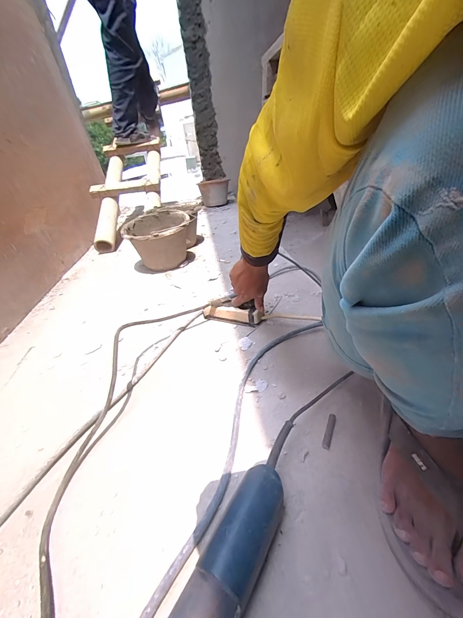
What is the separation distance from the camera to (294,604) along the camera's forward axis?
267 mm

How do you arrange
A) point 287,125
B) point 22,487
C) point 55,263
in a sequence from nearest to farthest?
point 287,125 < point 22,487 < point 55,263

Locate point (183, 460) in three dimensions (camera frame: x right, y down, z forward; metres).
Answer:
(-0.071, 0.222, 0.407)

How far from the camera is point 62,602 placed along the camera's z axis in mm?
288

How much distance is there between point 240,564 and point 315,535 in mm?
104

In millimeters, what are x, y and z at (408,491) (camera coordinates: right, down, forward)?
(195, 201, 304)

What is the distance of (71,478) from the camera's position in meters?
0.394

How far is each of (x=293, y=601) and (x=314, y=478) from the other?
4.78 inches

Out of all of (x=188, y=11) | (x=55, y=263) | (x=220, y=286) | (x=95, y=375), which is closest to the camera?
(x=95, y=375)

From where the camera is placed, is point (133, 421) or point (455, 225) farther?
point (133, 421)

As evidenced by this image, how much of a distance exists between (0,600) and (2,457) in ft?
0.683

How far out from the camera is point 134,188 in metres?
1.294

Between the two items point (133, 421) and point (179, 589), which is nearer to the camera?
point (179, 589)

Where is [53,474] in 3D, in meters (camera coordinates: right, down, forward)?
(-0.262, 0.243, 0.407)

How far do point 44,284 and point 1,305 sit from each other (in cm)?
20.0

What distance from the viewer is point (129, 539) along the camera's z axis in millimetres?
334

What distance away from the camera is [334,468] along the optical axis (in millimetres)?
368

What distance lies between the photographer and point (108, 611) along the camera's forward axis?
0.918ft

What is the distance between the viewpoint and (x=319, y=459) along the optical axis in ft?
1.243

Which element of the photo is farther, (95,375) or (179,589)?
(95,375)

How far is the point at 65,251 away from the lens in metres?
1.131

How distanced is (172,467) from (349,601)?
246 mm

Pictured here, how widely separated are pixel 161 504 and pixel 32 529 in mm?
160
